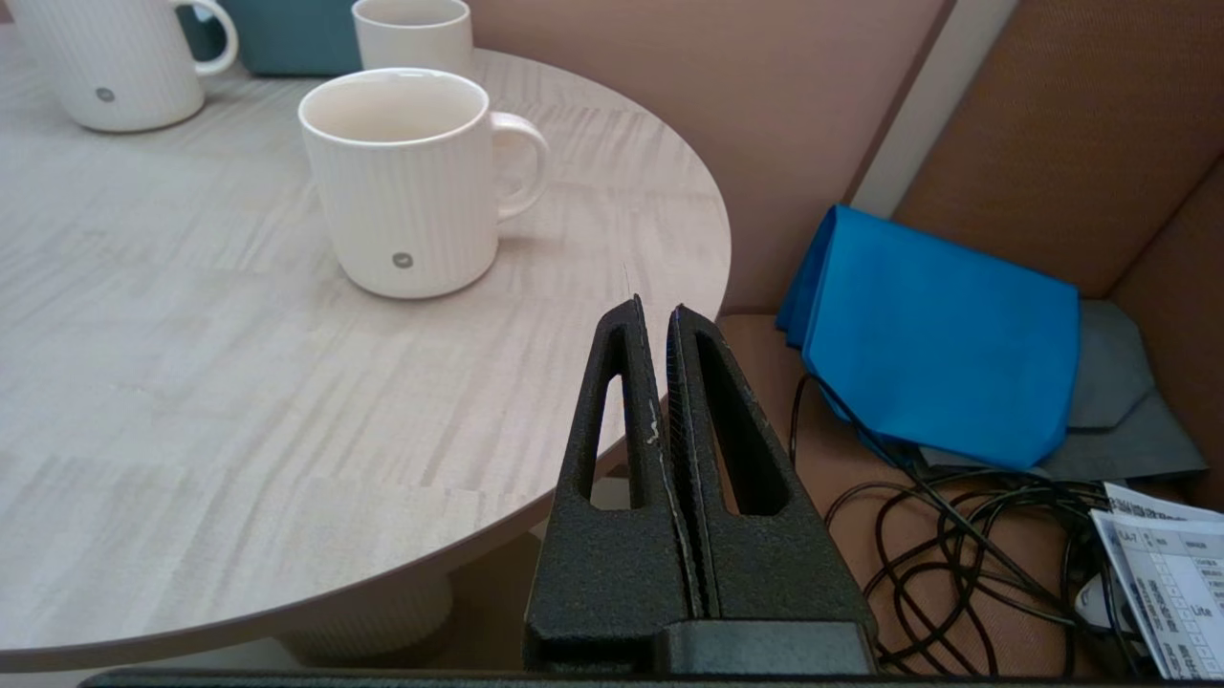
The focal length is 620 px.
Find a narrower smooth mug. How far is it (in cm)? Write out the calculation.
Position in the image: (402, 125)
Edges: (405, 68), (464, 285)
Size in the image = sqrt((464 - 405)^2 + (285 - 68)^2) = 225 px
Real size: about 11.5 cm
Depth = focal length * real size / size in the image = 620 * 11.5 / 225 = 31.7 cm
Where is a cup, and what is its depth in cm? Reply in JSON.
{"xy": [108, 44], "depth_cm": 40.7}
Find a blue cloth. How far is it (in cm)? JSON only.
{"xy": [932, 328], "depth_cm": 62.2}
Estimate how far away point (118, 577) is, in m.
0.223
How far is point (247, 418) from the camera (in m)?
0.276
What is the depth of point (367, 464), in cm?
26.4
